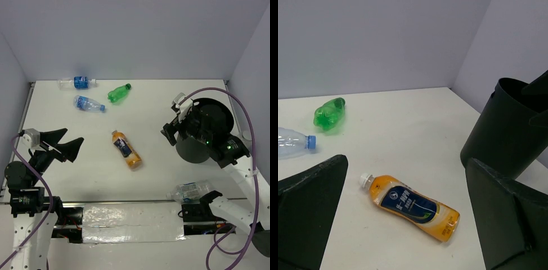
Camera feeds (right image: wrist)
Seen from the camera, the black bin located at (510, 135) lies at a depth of 0.519 m.
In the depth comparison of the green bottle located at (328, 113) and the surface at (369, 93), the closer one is the green bottle located at (328, 113).
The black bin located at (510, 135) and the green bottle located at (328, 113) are 0.446 m apart.
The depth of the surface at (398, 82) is 0.864 m.
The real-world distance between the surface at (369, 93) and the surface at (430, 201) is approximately 0.503 m.
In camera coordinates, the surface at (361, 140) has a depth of 0.603 m.
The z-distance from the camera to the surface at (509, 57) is 0.853 m.
